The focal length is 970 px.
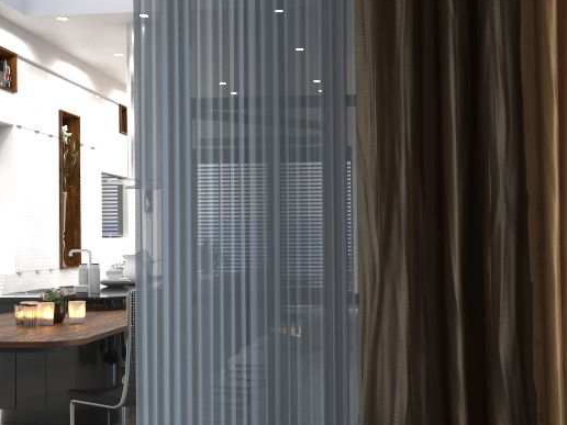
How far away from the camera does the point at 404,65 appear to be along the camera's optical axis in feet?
6.98

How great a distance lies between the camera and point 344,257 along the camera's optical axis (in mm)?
2235

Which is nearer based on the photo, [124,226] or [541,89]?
[541,89]

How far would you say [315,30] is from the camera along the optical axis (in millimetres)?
2285

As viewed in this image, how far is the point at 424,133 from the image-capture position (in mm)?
2159

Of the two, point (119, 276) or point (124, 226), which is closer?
point (119, 276)

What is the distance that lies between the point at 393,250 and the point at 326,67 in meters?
0.48

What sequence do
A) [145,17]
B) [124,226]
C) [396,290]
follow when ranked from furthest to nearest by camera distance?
[124,226] → [145,17] → [396,290]

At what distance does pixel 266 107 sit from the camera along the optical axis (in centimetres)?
229

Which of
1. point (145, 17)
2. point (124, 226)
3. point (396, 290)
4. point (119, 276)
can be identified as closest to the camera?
point (396, 290)

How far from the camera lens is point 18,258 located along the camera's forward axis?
9558 millimetres

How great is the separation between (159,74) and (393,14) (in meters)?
0.58

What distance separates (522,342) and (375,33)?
75 cm

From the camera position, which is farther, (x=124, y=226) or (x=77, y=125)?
(x=124, y=226)

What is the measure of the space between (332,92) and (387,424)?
0.76m

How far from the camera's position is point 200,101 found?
90.6 inches

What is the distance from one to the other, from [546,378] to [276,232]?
0.68 metres

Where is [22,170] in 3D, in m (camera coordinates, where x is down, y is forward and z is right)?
(-0.41, 9.70, -2.58)

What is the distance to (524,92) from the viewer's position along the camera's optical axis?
2.18 meters

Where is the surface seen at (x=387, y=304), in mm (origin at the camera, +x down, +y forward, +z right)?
(198, 2084, 223)

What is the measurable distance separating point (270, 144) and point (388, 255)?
1.35ft

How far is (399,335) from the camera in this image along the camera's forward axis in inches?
82.0

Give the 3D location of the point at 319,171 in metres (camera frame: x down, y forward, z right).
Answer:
(-0.09, 2.25, 0.08)
